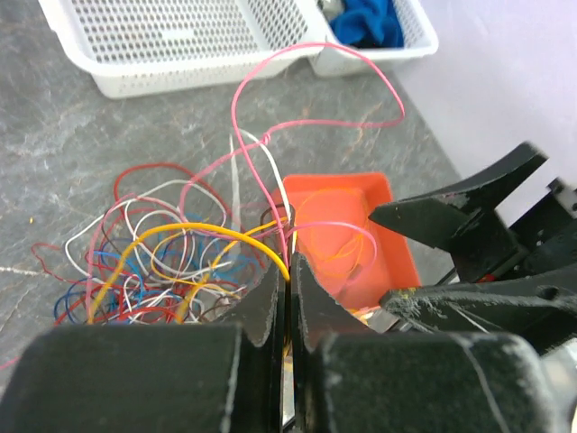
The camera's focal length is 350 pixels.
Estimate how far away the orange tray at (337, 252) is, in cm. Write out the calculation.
Actual size ≈ 20.7 cm
Opposite edges: (329, 175), (371, 306)
Apparent size = √((371 - 329)² + (306 - 175)²) = 138 px
Distance from the camera = focal length × actual size / apparent size = 350 × 20.7 / 138 = 52.5 cm
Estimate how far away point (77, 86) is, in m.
0.45
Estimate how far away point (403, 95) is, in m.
0.73
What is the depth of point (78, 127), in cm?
43.7
